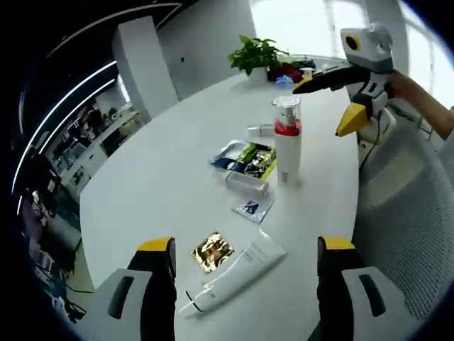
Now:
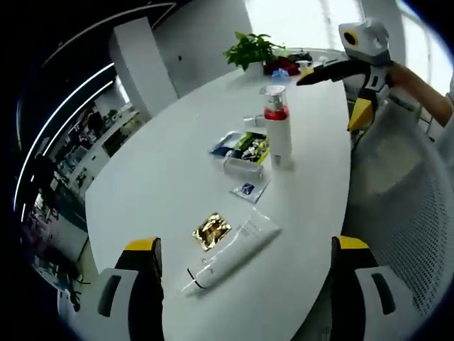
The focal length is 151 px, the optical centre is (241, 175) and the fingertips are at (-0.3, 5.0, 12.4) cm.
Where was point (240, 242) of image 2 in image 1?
[243, 266]
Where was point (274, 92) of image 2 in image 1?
[288, 104]
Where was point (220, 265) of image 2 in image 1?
[221, 289]
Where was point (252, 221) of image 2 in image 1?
[256, 244]
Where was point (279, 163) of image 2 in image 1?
[286, 181]
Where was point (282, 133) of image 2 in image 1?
[292, 149]
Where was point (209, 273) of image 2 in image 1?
[210, 298]
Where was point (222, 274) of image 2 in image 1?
[223, 299]
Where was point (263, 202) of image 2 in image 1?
[268, 223]
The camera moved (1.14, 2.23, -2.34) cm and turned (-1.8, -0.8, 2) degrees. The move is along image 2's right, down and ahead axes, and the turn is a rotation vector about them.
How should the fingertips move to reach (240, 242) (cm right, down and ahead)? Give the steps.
Match in image 1: (243, 266)
Lens distortion: too large to triangulate
Estimated depth ~ 21.1 cm
Right of the camera ~ -0.2 cm
Down from the camera ~ 10.2 cm
Offset = (right, down, depth) - fingertips = (-0.2, 10.2, 21.1) - (-0.3, 5.0, 12.4) = (0.1, 5.2, 8.7) cm
Is that point where the fingertips would close? no
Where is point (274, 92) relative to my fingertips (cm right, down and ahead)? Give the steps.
Match in image 1: (288, 104)
Lens distortion: noticeable, but triangulation still works here
Without the rotation = (288, 104) rotated by (1.8, 0.8, -2) degrees = (288, 96)
Shift in x = 288 - 274 = 14 px
Pixels from centre = 288 - 241 = 47 px
Depth = (focal length * move right - pixels from centre * move ahead) / shift = (151 * 1.14 - 47 * (-2.34)) / 14 = (172.14 - (-109.98)) / 14 = 282.12 / 14 = 20.2 cm
Right of the camera ~ 5.0 cm
Down from the camera ~ -12.6 cm
Offset = (right, down, depth) - fingertips = (5.0, -12.6, 20.2) - (-0.3, 5.0, 12.4) = (5.3, -17.6, 7.8) cm
Is that point where the fingertips would close? no
